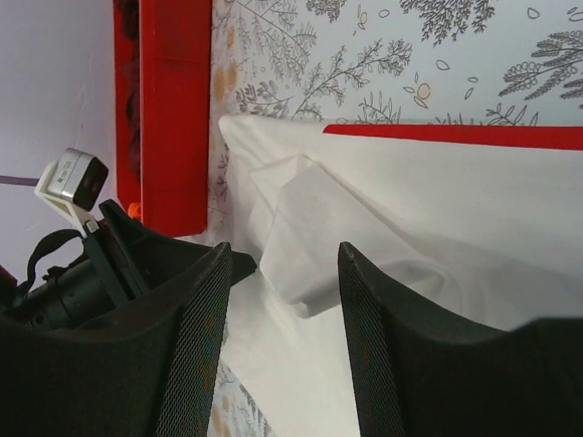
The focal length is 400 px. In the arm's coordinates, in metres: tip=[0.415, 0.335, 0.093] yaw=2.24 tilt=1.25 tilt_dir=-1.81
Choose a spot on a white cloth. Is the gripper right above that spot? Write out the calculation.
White cloth: pixel (510, 221)
Going straight down, the gripper lands at: (411, 240)
Error right in the picture ≈ 0.041 m
Error up in the picture ≈ 0.011 m
Picture right, in the arm's axes = (cos(yaw), sin(yaw)) = (cos(2.24), sin(2.24)) = (-0.620, 0.784)
Picture up, in the arm's axes = (-sin(yaw), cos(yaw)) = (-0.784, -0.620)
Move = error right * picture right + error up * picture up = 0.041 * (-0.620, 0.784) + 0.011 * (-0.784, -0.620) = (-0.034, 0.025) m
Target = tip + move = (0.415, 0.335) + (-0.034, 0.025) = (0.381, 0.360) m
Distance to move = sqrt((-0.034)^2 + 0.025^2) = 0.042 m
Lined up (within 0.02 m)? 0.042 >= 0.02, so no
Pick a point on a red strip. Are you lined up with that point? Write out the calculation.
Red strip: pixel (541, 138)
Going straight down, the gripper lands at: (411, 240)
Error right in the picture ≈ 0.058 m
Error up in the picture ≈ 0.040 m
Picture right, in the arm's axes = (cos(yaw), sin(yaw)) = (cos(2.24), sin(2.24)) = (-0.620, 0.784)
Picture up, in the arm's axes = (-sin(yaw), cos(yaw)) = (-0.784, -0.620)
Move = error right * picture right + error up * picture up = 0.058 * (-0.620, 0.784) + 0.040 * (-0.784, -0.620) = (-0.067, 0.021) m
Target = tip + move = (0.415, 0.335) + (-0.067, 0.021) = (0.348, 0.356) m
Distance to move = sqrt((-0.067)^2 + 0.021^2) = 0.070 m
Lined up (within 0.02 m)? 0.070 >= 0.02, so no
